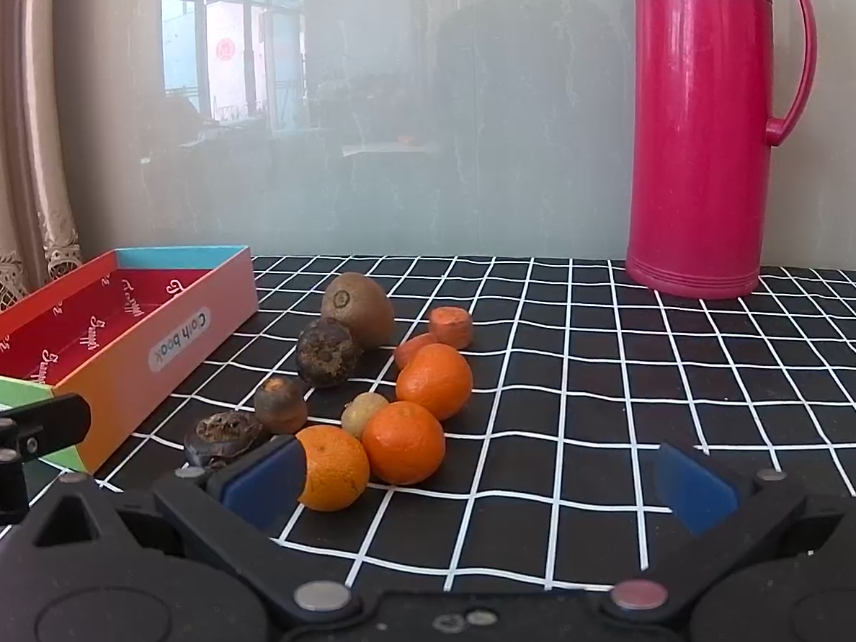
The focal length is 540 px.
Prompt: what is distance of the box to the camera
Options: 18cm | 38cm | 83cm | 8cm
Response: 38cm

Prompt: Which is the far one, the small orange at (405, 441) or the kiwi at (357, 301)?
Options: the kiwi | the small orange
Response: the kiwi

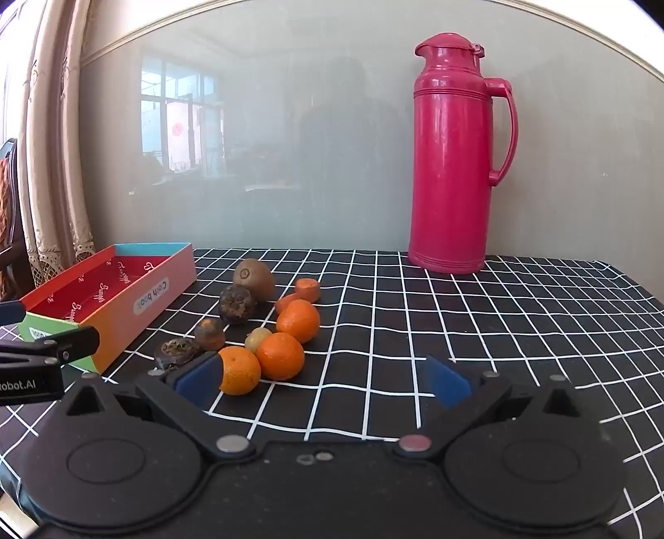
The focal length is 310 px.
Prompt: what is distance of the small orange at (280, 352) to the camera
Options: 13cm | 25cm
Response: 25cm

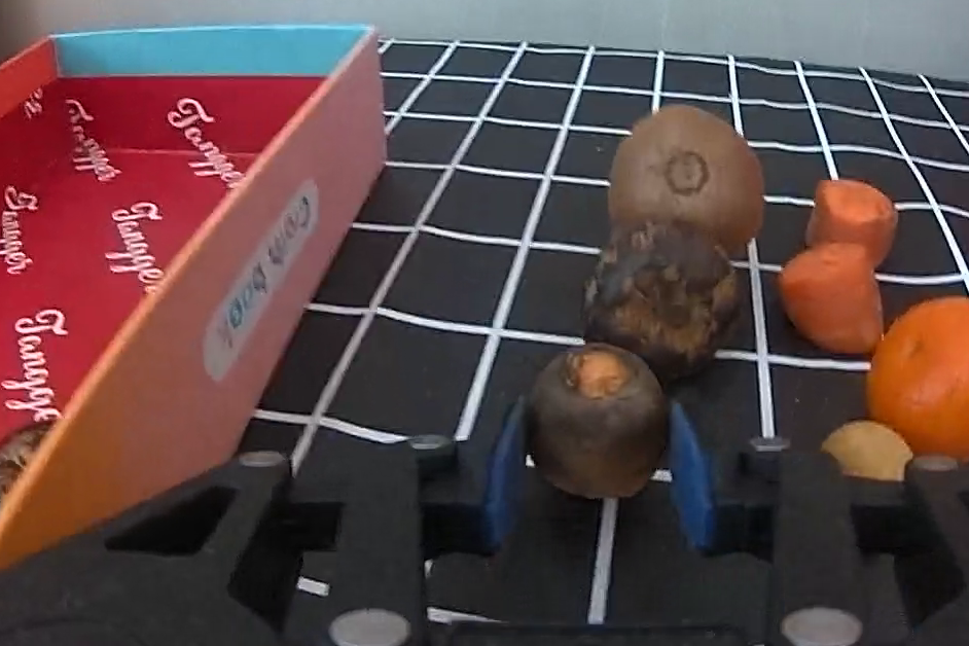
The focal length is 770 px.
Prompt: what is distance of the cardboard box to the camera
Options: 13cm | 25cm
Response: 25cm

